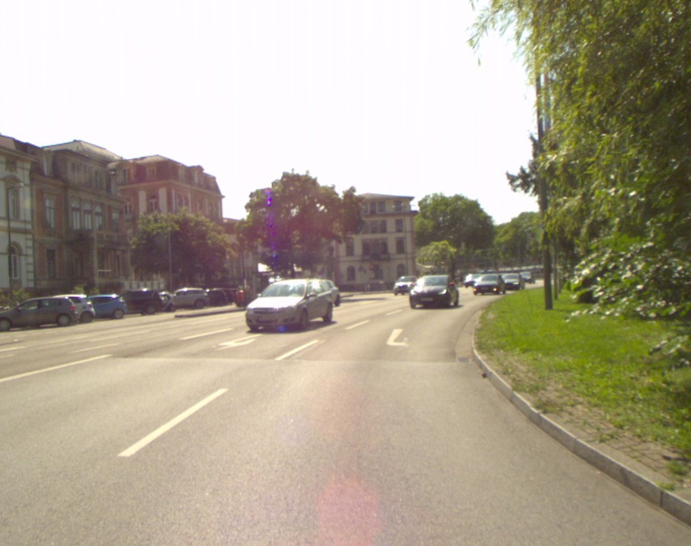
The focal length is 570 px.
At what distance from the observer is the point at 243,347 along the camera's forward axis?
13.4 m

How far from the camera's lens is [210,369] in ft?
33.3

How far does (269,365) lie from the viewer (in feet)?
34.5

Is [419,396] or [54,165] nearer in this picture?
[419,396]

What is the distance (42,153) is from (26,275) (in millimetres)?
10114

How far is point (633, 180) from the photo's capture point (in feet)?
20.4

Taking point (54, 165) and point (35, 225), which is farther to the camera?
point (54, 165)

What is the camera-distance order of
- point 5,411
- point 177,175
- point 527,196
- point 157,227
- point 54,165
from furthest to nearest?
point 177,175, point 157,227, point 54,165, point 527,196, point 5,411

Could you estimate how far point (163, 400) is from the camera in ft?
25.2

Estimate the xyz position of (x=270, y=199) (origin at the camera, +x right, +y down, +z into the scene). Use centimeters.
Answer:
(-593, -545, 4208)

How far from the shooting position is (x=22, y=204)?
40.0m

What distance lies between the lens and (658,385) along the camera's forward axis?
725cm

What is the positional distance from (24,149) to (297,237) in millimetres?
22691

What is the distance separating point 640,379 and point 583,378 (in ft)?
2.13

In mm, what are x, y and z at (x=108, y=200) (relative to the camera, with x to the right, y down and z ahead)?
(-22687, -6786, 51291)

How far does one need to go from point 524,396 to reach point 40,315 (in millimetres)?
24206

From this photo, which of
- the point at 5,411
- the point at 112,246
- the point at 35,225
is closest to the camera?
the point at 5,411

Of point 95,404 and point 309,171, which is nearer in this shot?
point 95,404

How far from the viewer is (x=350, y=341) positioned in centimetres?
1438

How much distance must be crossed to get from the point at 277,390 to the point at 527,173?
57.0 ft

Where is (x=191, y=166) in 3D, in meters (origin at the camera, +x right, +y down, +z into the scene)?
(-21.54, -14.51, 75.89)

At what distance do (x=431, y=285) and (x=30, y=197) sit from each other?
31379mm

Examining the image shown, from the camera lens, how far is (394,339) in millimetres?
14577
